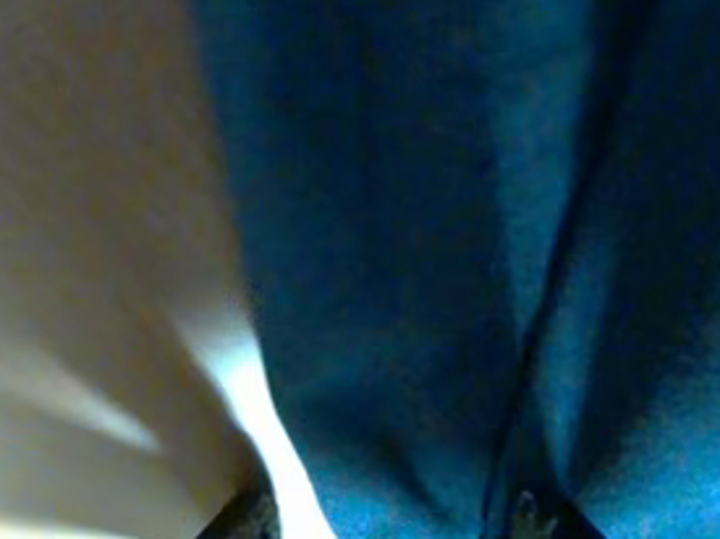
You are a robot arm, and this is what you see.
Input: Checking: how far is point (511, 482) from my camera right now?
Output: Maybe 102mm.
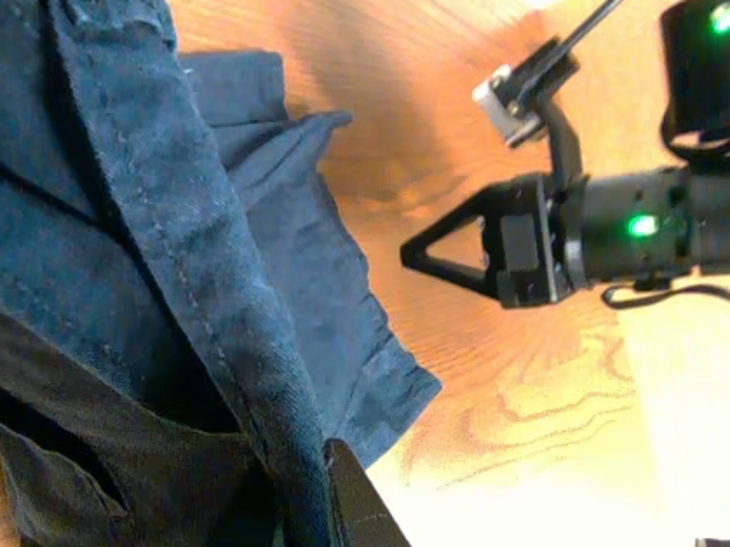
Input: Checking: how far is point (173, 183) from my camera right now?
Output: Maybe 95mm.
